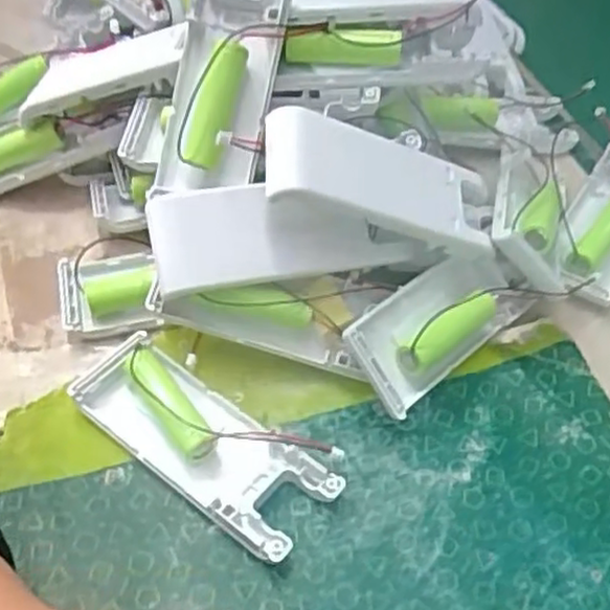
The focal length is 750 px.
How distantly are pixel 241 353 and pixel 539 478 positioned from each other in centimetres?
12.8

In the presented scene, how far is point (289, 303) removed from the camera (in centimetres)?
29.4

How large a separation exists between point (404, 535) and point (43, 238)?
21.8cm

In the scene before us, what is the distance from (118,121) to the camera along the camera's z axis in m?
0.353

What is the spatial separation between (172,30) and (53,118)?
69mm

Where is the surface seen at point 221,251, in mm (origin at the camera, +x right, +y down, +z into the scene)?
(-33, -21, 301)

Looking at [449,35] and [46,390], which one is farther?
[449,35]

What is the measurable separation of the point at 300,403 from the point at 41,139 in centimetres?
18.4

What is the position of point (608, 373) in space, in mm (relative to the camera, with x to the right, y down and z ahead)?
(125, 28, 309)

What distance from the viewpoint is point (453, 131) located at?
1.282 ft

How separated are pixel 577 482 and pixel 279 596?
0.384 ft

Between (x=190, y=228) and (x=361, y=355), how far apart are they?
0.274 feet

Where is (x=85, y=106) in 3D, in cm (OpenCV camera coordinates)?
(-9.9, -8.9, 34.6)

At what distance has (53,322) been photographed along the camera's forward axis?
326 mm

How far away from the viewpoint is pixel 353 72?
1.047 feet

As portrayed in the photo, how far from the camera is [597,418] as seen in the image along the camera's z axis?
29.3 centimetres

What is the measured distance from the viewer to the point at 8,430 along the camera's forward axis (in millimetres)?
288

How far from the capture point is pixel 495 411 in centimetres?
29.8

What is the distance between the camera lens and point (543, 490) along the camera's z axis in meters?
0.276
